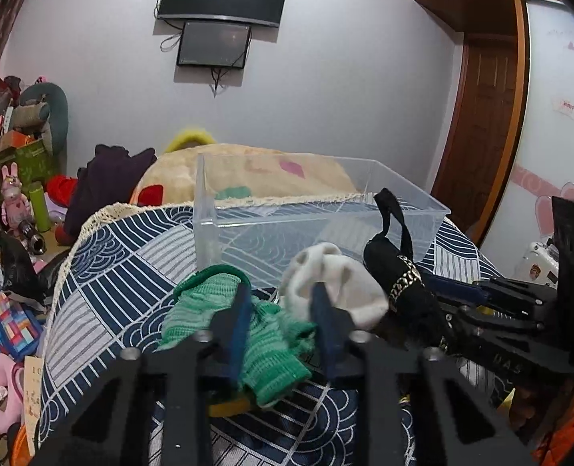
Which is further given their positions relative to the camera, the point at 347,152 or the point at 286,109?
the point at 347,152

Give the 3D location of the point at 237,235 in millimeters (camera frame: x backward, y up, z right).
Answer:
(-160, -2, -33)

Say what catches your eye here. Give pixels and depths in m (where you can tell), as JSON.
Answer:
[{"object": "green knit cloth", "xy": [270, 354], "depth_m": 0.097}, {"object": "clear plastic bin", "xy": [322, 226]}, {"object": "cream cushion", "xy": [258, 170], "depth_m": 0.311}, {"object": "wooden door", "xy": [478, 130], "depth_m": 1.510}]

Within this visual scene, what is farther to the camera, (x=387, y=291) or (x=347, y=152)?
(x=347, y=152)

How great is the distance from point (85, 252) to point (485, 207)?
1606 mm

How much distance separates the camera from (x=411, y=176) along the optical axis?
206.7cm

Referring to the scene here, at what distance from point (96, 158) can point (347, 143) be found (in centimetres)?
159.9

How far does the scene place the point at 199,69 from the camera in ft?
3.737

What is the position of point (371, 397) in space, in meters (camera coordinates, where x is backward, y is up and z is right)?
(-0.050, -0.042, 0.022)

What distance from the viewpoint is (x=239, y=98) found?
1315 millimetres

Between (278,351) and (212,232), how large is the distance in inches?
3.42

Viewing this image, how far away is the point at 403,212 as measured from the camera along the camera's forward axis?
7.85 inches

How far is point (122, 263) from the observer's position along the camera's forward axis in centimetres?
20.7

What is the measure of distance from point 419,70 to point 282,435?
91.15 inches

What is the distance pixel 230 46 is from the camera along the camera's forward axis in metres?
1.060

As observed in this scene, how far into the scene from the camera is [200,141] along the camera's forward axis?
1.366 meters

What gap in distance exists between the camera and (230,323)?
8.4cm

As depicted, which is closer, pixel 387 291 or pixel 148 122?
pixel 387 291
